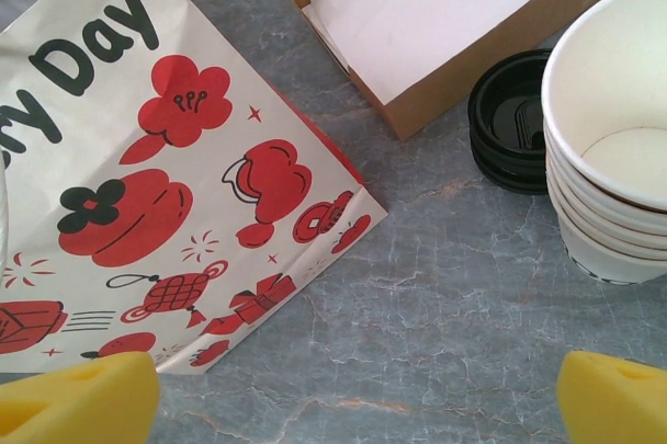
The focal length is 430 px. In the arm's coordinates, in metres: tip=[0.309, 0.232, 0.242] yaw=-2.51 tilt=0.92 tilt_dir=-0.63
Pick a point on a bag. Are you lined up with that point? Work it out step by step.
Bag: at (179, 202)
Spot straight below the gripper: (482, 386)
Error right in the picture ≈ -0.116 m
Error up in the picture ≈ 0.082 m
Picture right, in the arm's axes = (cos(yaw), sin(yaw)) = (cos(-2.51), sin(-2.51)) = (-0.807, -0.590)
Picture up, in the arm's axes = (-sin(yaw), cos(yaw)) = (0.590, -0.807)
Move = error right × picture right + error up × picture up = -0.116 × (-0.807, -0.590) + 0.082 × (0.590, -0.807) = (0.142, 0.002) m
Target = tip + move = (0.309, 0.232) + (0.142, 0.002) = (0.451, 0.234) m
Distance to move = √(0.142² + 0.002²) = 0.142 m
Lined up (within 0.02 m)? 0.142 ≥ 0.02, so no
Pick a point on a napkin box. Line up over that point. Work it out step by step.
Napkin box: at (560, 4)
Spot straight below the gripper: (482, 386)
Error right in the picture ≈ 0.095 m
Error up in the picture ≈ 0.272 m
Picture right, in the arm's axes = (cos(yaw), sin(yaw)) = (cos(-2.51), sin(-2.51)) = (-0.807, -0.590)
Picture up, in the arm's axes = (-sin(yaw), cos(yaw)) = (0.590, -0.807)
Move = error right × picture right + error up × picture up = 0.095 × (-0.807, -0.590) + 0.272 × (0.590, -0.807) = (0.084, -0.276) m
Target = tip + move = (0.309, 0.232) + (0.084, -0.276) = (0.393, -0.044) m
Distance to move = √(0.084² + (-0.276)²) = 0.288 m
Already lined up (within 0.02 m)? 0.288 ≥ 0.02, so no
